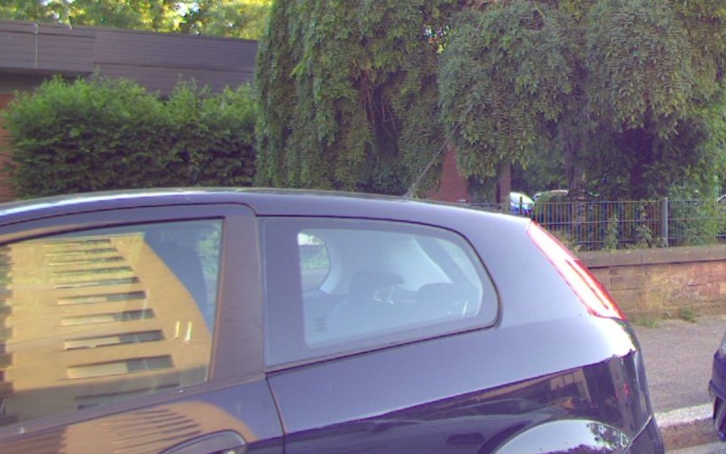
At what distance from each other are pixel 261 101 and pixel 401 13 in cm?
222

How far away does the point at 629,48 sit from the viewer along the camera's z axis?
8101 millimetres

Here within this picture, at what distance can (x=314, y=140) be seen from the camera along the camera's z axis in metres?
10.2

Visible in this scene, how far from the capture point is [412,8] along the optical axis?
963cm

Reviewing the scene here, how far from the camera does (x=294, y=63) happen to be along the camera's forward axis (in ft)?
34.0

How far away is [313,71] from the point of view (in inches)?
385

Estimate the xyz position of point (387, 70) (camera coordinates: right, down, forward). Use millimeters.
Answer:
(286, -1675, 9959)

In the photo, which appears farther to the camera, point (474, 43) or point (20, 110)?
point (20, 110)

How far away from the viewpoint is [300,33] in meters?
10.1

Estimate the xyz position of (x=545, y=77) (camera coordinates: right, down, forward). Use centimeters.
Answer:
(180, -142, 860)

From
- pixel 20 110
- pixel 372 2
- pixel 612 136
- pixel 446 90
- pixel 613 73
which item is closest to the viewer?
pixel 613 73

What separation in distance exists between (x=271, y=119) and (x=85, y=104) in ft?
14.5

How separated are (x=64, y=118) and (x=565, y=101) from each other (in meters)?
8.10

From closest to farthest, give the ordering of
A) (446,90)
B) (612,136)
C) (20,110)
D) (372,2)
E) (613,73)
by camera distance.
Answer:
1. (613,73)
2. (446,90)
3. (372,2)
4. (612,136)
5. (20,110)

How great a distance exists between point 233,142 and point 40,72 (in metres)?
4.04

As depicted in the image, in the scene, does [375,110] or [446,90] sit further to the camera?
[375,110]

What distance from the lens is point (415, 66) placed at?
32.1ft

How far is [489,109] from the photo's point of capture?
8.80 m

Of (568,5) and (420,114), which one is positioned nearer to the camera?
(568,5)

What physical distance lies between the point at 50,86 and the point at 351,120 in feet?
20.2

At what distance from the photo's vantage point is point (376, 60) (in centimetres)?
973

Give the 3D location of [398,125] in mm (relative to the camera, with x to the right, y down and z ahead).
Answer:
(393, -1072, 9786)

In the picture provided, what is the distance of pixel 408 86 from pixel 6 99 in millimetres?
6682
